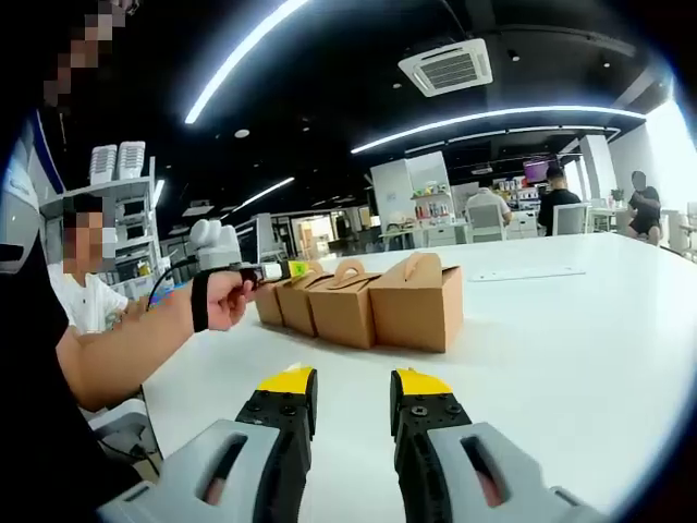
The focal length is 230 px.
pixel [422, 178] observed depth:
152.8in
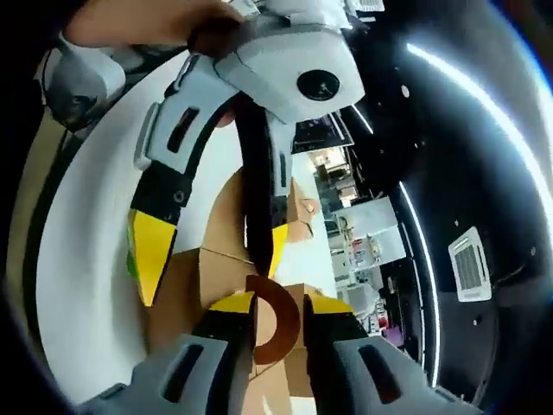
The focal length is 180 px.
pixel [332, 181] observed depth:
192.4in
